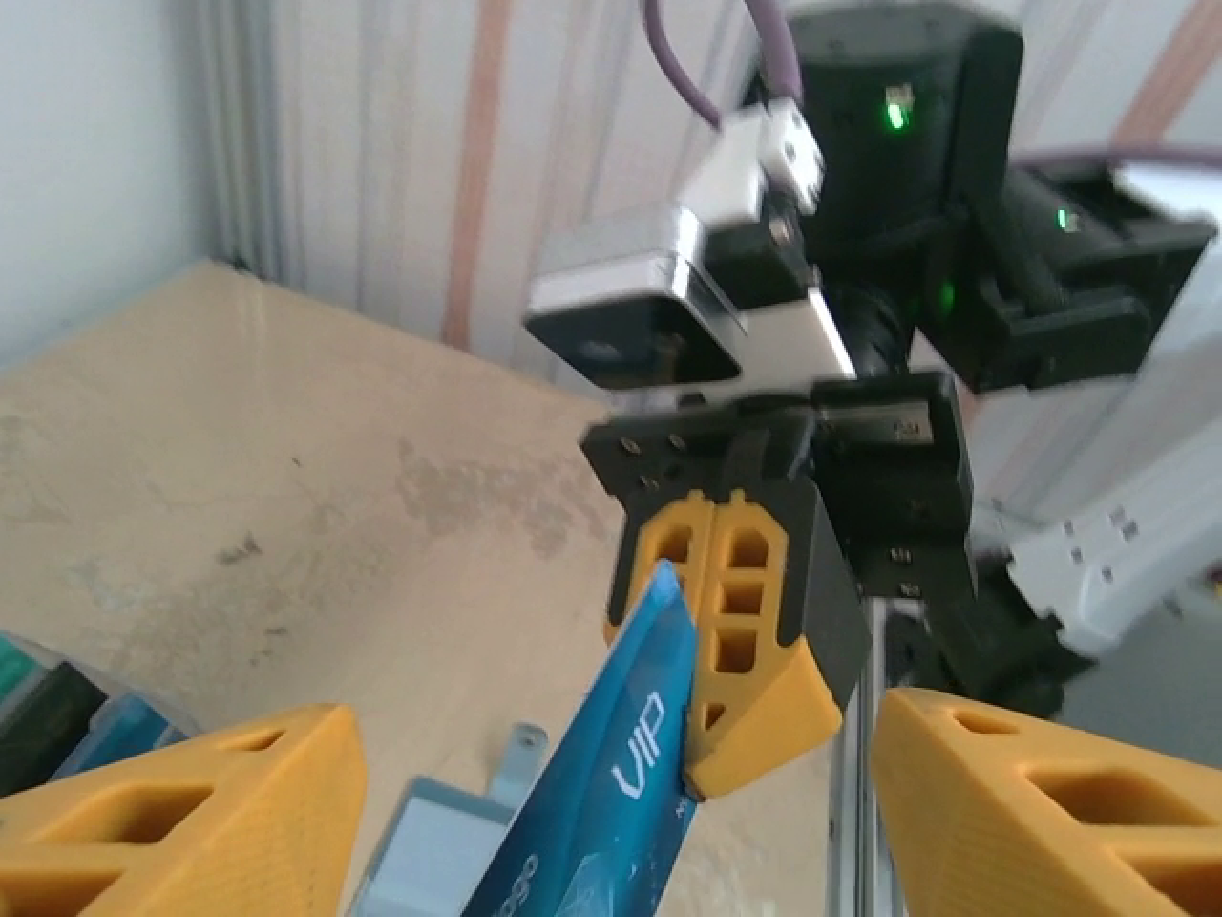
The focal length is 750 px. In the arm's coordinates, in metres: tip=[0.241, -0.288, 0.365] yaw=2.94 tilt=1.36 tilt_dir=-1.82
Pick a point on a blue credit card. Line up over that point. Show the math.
Blue credit card: at (592, 845)
Spot straight below the gripper: (550, 878)
Error right in the image ~ 0.008 m
Error up in the image ~ 0.008 m
Image right, in the arm's axes = (cos(yaw), sin(yaw)) = (cos(2.94), sin(2.94)) = (-0.980, 0.200)
Image up, in the arm's axes = (-sin(yaw), cos(yaw)) = (-0.200, -0.980)
Move = error right * image right + error up * image up = 0.008 * (-0.980, 0.200) + 0.008 * (-0.200, -0.980) = (-0.009, -0.006) m
New position = tip + move = (0.241, -0.288) + (-0.009, -0.006) = (0.232, -0.294) m
Distance to move = sqrt((-0.009)**2 + (-0.006)**2) = 0.011 m
Lined up before moving (within 0.02 m)? 0.011 < 0.02, so yes
